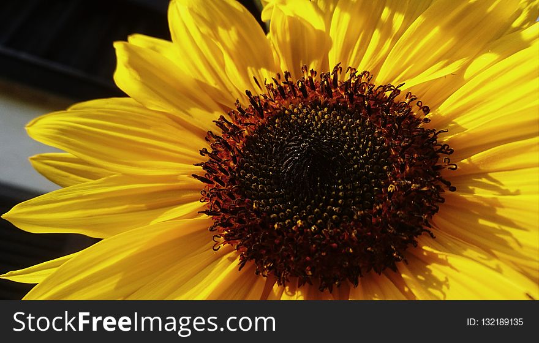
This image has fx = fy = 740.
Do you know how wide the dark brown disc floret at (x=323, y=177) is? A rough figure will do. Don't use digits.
Eight centimetres.

